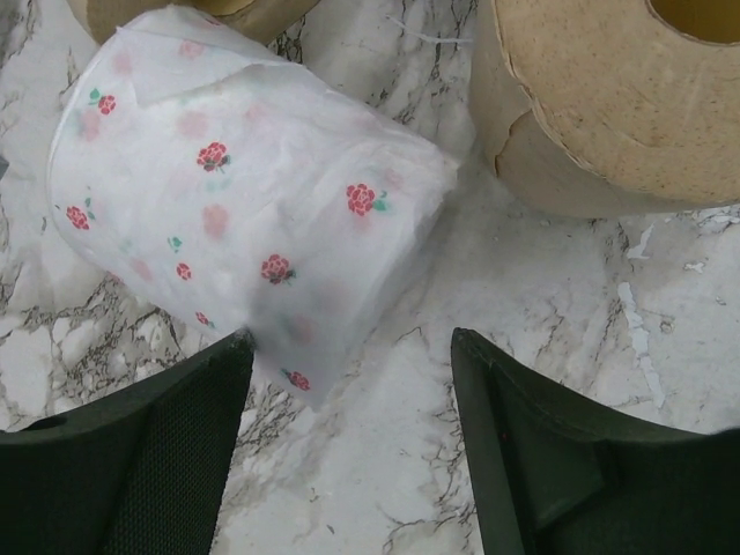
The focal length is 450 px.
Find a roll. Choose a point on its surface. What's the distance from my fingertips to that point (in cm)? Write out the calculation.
Where the fingertips would meet: pixel (352, 340), depth ≈ 14.9 cm
Roll: pixel (252, 201), depth ≈ 13.1 cm
Ahead = object depth - fingertip depth = 13.1 - 14.9 = -1.8 cm
Right of the fingertips ≈ -2.8 cm
Down from the fingertips ≈ -4.2 cm
Straight-line distance = sqrt(ahead^2 + right^2 + down^2) = sqrt((-1.8)^2 + (-2.8)^2 + (-4.2)^2) = 5.4 cm
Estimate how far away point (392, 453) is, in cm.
24.3
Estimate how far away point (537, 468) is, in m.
0.074
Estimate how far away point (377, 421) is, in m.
0.242
